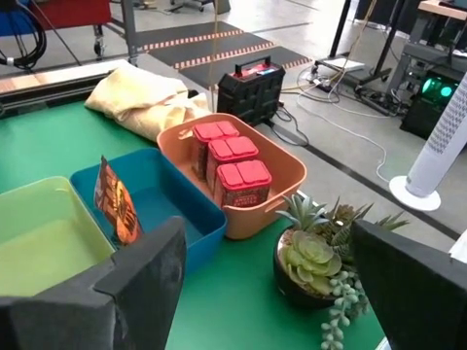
What's the range from the camera to the blue tray at (166, 197), in inches? Leave out the unit.
=> 18.9
Should the TCP slide left or right to align with the blue tray at (166, 197)?
=> left
